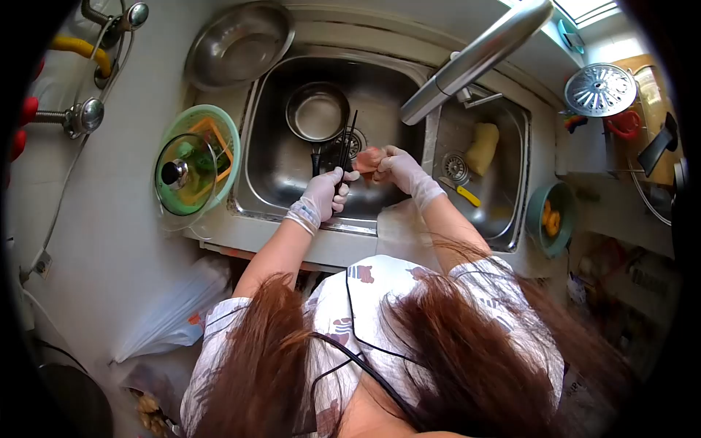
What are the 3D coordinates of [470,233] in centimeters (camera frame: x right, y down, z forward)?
(22.2, 3.3, 35.7)

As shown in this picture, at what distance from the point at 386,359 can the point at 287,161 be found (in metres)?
0.553

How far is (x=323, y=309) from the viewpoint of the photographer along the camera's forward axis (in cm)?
25.4

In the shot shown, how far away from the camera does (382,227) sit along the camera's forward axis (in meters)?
0.493

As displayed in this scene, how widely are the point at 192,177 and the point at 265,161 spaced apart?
0.697ft

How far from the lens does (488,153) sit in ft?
1.880

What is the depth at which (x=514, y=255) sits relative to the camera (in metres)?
0.508

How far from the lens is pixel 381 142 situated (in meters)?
0.647

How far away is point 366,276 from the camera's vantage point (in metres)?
0.318

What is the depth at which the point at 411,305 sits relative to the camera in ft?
0.721

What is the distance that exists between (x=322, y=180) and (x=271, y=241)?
0.473 feet

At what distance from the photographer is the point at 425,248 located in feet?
1.561

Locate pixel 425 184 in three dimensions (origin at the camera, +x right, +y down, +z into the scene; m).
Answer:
(0.149, -0.057, 0.399)

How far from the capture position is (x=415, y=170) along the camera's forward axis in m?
0.415

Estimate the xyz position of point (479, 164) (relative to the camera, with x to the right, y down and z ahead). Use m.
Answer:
(0.404, -0.150, 0.579)
